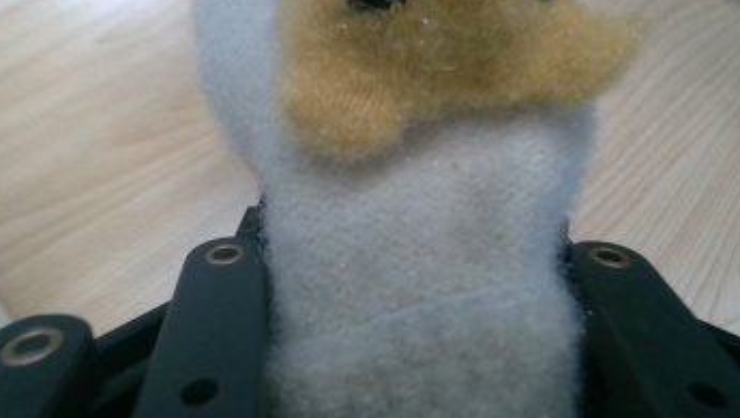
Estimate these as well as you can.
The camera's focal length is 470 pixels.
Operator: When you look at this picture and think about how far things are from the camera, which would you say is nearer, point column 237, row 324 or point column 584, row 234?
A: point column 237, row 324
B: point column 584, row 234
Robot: A
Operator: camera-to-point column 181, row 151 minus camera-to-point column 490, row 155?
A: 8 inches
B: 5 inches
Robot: B
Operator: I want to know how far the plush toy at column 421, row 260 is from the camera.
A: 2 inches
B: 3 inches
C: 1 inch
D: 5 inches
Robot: B
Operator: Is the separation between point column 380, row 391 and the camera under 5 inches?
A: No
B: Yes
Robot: B
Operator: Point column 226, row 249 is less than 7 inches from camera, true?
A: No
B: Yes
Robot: B
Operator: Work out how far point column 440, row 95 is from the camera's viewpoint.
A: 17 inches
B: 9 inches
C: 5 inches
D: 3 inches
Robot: D
